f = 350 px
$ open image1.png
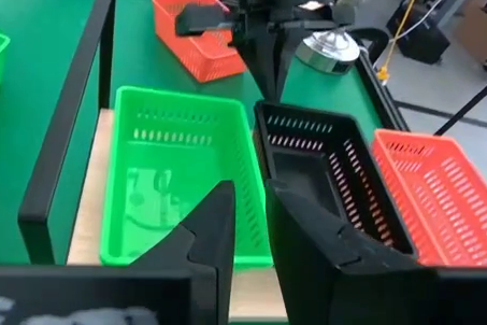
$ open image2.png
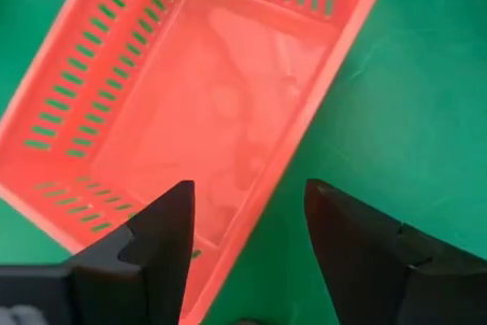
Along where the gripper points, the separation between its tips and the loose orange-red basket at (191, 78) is 9.8 centimetres.
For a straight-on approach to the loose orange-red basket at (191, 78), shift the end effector 2.4 centimetres to the left and 1.7 centimetres up.
